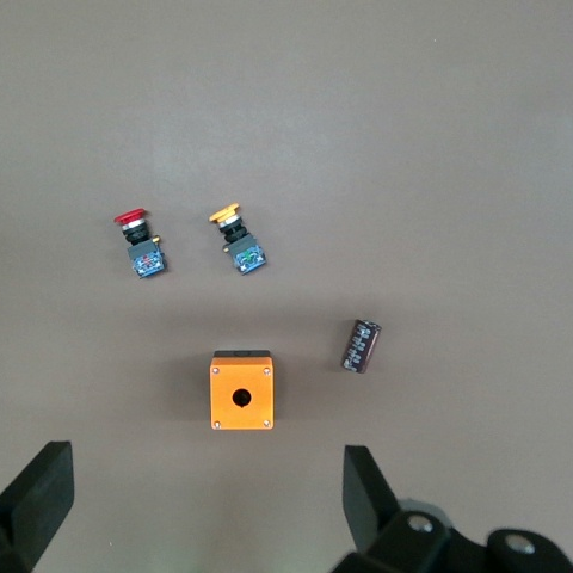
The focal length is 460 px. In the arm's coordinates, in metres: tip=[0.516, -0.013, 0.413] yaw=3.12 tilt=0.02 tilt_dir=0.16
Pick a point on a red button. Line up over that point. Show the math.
Red button: at (136, 246)
Spot straight below the gripper: (239, 296)
Gap right in the image ≈ -0.119 m
Gap up in the image ≈ 0.063 m
Image right, in the arm's axes = (cos(yaw), sin(yaw)) = (cos(3.12), sin(3.12)) = (-1.000, 0.022)
Image up, in the arm's axes = (-sin(yaw), cos(yaw)) = (-0.022, -1.000)
Move = gap right × image right + gap up × image up = -0.119 × (-1.000, 0.022) + 0.063 × (-0.022, -1.000) = (0.118, -0.066) m
Goal = tip + move = (0.516, -0.013) + (0.118, -0.066) = (0.634, -0.079) m
Distance to move = √(0.118² + (-0.066)²) = 0.135 m
Lined up before moving (within 0.02 m)? 0.135 ≥ 0.02, so no
